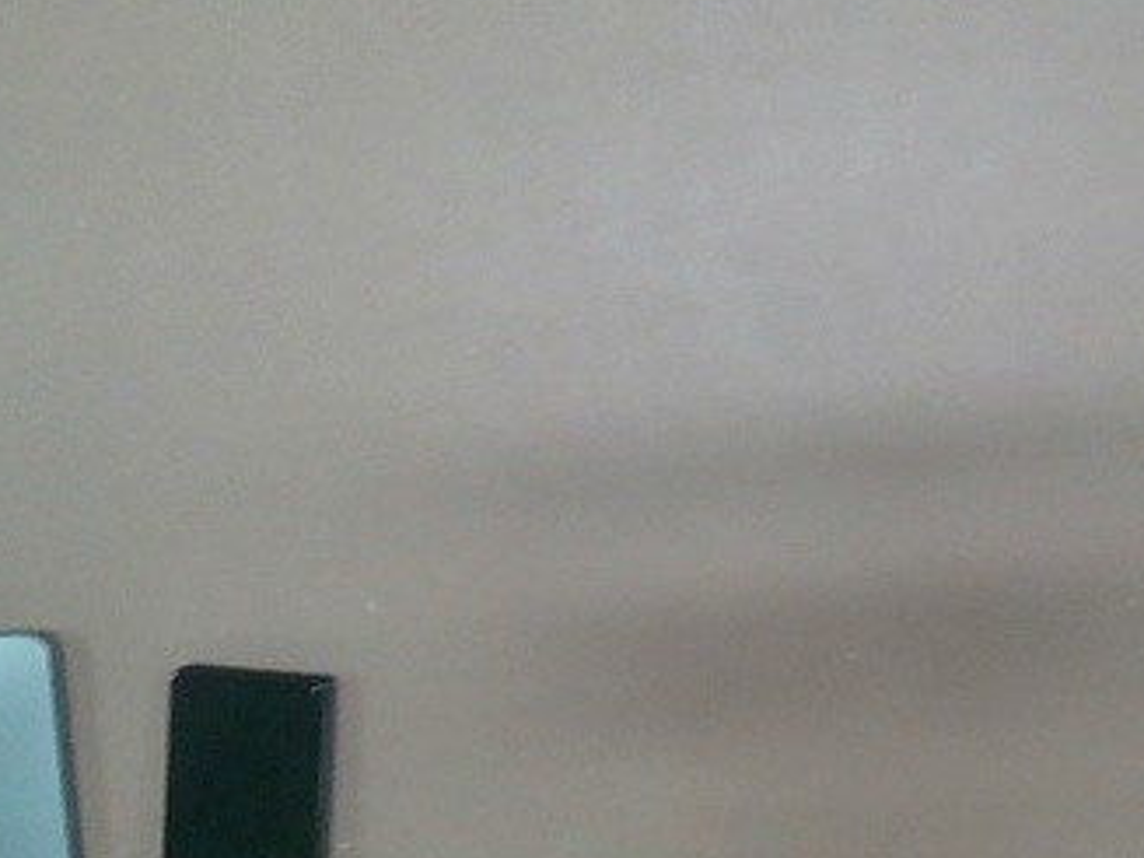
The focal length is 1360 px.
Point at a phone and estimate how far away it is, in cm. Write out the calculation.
Location: (250, 733)
Endpoints: (167, 840), (328, 847)
Span in pixels = sqrt((328 - 167)^2 + (847 - 840)^2) = 161 px
True span ≈ 7.3 cm
Depth = focal length * true span / span in pixels = 1360 * 7.3 / 161 = 61.7 cm
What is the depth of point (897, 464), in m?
0.579
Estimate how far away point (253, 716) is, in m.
0.591
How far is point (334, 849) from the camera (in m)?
0.605
